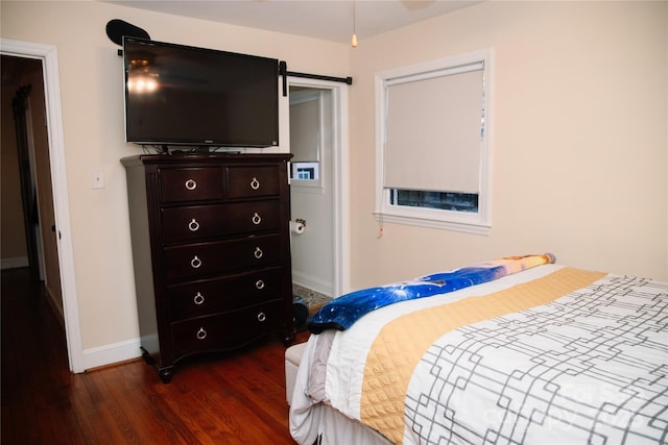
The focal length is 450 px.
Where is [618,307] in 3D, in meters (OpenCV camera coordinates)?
(1.16, 0.35, 1.81)

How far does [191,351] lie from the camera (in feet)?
9.34

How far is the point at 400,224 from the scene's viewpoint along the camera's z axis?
379 centimetres

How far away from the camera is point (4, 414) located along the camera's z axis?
8.02ft

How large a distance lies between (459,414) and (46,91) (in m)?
2.93

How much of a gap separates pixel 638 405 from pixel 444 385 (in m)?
0.50

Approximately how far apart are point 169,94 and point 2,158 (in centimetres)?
438

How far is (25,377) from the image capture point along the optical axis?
9.48ft

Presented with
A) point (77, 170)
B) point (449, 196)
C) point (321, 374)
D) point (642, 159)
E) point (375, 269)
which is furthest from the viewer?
point (375, 269)

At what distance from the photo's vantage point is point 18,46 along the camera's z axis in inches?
103

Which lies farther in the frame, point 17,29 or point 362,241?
point 362,241

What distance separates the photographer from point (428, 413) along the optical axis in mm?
1408

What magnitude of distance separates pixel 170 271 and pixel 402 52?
245 cm

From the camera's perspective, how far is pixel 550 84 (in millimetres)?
2725

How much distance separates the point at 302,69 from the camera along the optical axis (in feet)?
12.5

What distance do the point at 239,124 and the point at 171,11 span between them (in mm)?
871

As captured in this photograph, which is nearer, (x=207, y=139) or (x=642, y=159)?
(x=642, y=159)

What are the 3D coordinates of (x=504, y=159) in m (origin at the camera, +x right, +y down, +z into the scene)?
(1.15, -0.42, 3.00)

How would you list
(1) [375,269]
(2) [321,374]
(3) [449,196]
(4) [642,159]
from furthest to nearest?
(1) [375,269], (3) [449,196], (4) [642,159], (2) [321,374]

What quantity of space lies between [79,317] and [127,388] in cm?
62

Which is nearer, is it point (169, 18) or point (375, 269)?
point (169, 18)

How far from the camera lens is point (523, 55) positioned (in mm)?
2838

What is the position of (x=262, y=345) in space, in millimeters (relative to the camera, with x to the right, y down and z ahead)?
(-533, 919, 3320)
